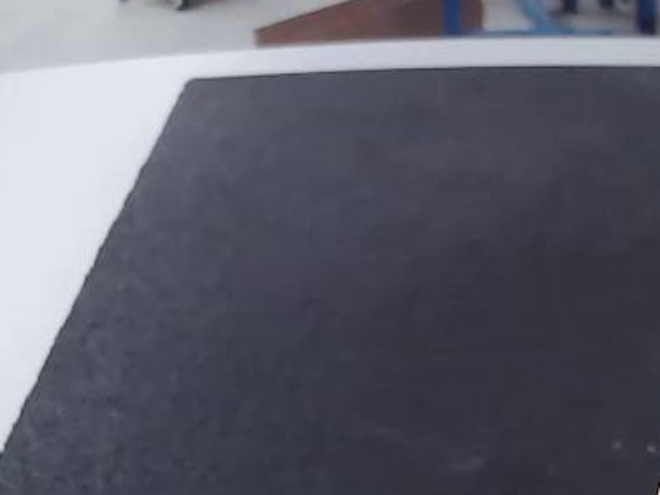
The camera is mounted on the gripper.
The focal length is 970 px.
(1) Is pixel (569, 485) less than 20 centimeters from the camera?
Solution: No.
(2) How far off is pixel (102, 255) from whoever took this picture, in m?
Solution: 0.622 meters.
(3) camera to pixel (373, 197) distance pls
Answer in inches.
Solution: 26.5 inches.
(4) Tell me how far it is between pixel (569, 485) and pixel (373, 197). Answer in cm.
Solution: 31.9 centimeters.
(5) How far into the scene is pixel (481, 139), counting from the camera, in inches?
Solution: 30.2 inches.
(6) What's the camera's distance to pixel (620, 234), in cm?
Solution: 60.3 centimeters.
